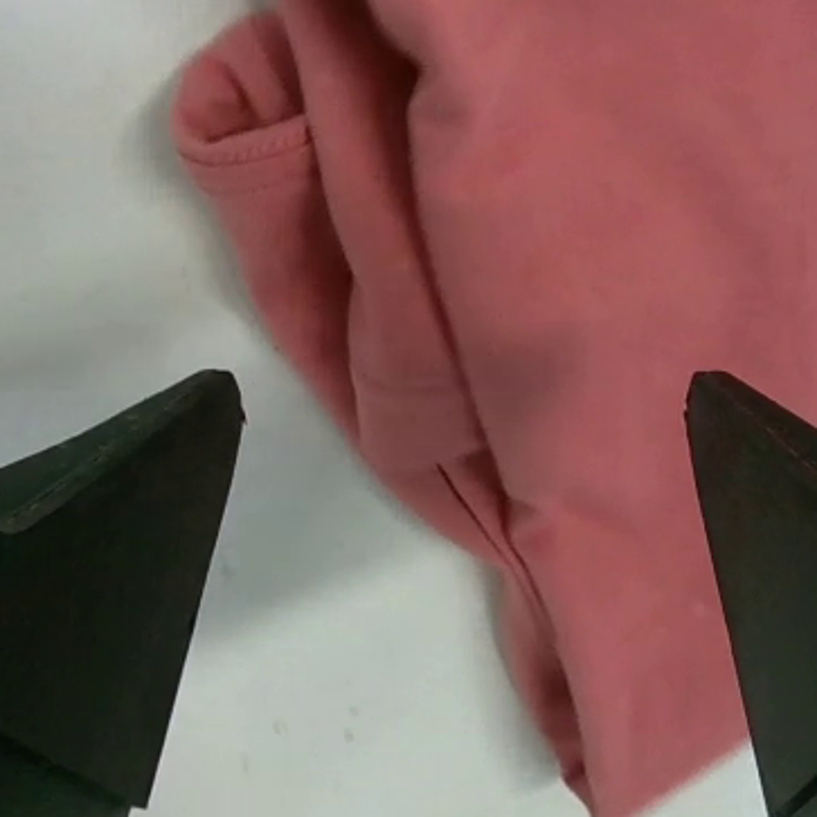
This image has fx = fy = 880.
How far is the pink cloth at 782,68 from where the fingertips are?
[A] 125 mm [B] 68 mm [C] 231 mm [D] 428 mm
A
